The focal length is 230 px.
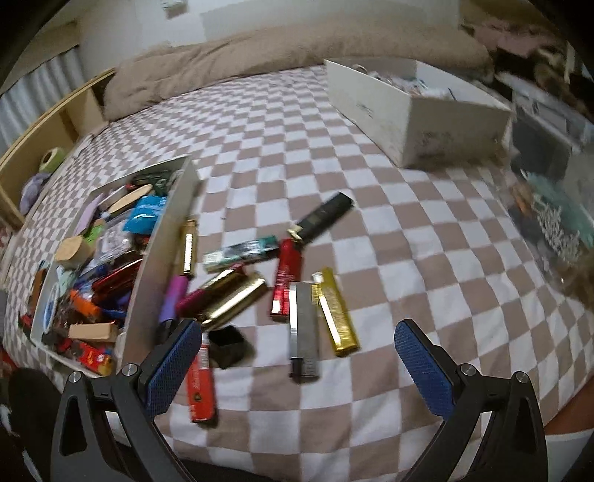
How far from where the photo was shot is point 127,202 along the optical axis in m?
0.268

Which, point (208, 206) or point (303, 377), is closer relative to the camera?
point (303, 377)

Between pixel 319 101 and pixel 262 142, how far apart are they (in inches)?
8.90

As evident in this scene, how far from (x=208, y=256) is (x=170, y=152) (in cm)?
34.3

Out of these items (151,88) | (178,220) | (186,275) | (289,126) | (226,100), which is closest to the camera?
(186,275)

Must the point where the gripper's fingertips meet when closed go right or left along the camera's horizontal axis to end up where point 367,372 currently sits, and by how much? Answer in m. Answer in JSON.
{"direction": "right", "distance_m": 0.050}

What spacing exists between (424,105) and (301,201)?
0.666 feet

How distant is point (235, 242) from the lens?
24.4 cm

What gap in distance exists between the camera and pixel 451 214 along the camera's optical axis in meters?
0.231

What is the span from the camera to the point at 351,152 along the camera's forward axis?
31.9cm

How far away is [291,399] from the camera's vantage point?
0.147 m

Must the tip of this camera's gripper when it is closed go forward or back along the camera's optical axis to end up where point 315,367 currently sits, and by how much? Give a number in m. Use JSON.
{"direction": "forward", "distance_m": 0.026}

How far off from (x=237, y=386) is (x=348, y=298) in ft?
0.392

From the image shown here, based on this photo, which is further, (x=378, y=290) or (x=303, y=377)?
(x=378, y=290)

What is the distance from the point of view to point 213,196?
0.292 metres

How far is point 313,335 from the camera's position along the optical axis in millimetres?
170

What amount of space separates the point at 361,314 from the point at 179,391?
6.88 inches

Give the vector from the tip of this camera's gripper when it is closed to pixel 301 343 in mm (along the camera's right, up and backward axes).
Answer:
(1, -31, -37)

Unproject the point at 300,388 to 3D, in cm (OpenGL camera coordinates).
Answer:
(0.1, -10.0, -15.2)

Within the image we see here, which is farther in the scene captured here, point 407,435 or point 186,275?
point 186,275

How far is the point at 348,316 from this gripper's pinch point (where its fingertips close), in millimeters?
63

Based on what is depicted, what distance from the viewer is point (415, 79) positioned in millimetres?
407

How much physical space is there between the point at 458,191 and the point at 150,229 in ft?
1.314

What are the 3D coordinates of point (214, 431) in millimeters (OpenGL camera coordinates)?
(-68, -142, -135)

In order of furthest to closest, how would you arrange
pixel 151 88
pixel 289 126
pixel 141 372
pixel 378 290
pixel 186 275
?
pixel 151 88, pixel 289 126, pixel 186 275, pixel 378 290, pixel 141 372

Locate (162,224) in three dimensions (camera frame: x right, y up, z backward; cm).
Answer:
(-15.1, 3.4, -21.9)

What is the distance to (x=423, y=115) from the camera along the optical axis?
22.0 cm
